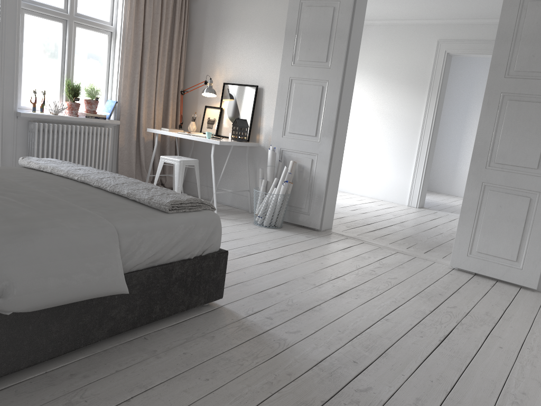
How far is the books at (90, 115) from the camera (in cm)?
495.2
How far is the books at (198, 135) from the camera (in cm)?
507.0
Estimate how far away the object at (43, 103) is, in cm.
450.5
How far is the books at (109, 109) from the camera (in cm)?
510.5
